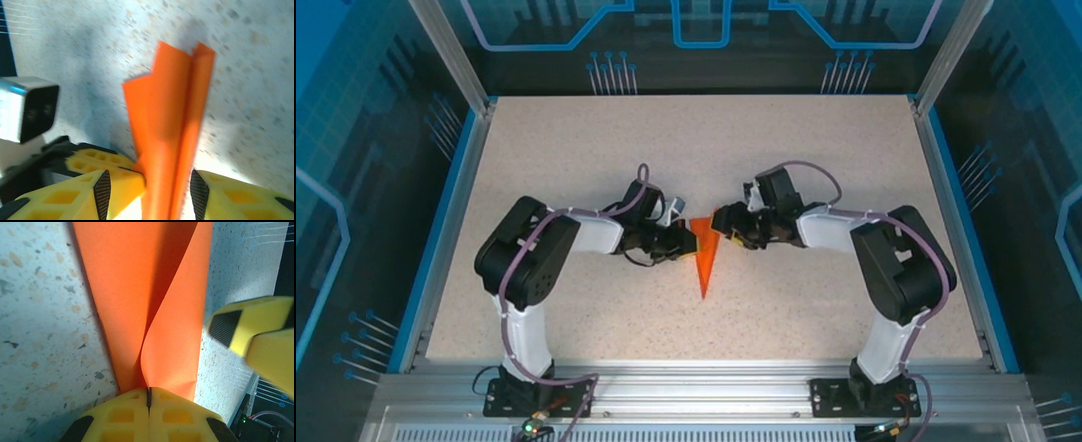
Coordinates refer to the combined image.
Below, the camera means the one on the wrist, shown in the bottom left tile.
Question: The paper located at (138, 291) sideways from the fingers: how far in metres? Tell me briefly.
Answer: Approximately 0.005 m to the left.

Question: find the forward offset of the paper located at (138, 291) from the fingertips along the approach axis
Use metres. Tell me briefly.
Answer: I'd say 0.009 m.

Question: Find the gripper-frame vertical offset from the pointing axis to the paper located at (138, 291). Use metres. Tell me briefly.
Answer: 0.053 m up.

